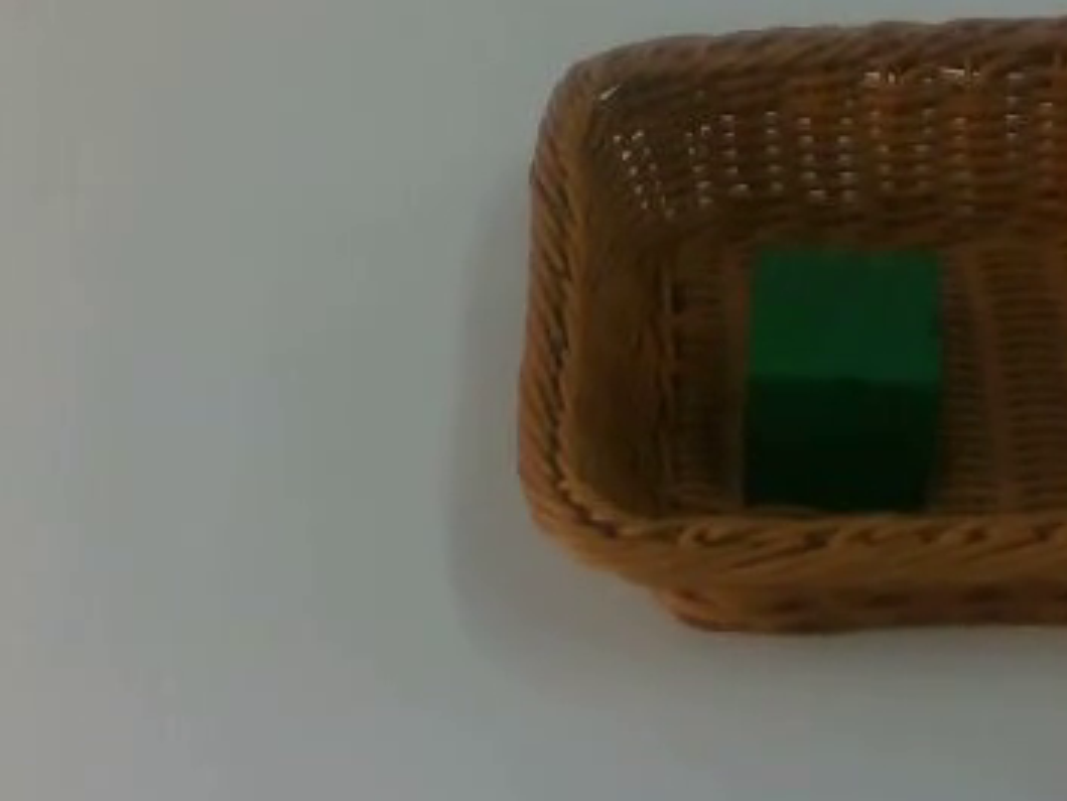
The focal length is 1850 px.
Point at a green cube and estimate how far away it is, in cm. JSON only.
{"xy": [841, 346], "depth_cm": 46.3}
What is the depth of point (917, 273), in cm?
47.9
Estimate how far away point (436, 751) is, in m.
0.464
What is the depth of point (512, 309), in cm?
56.3
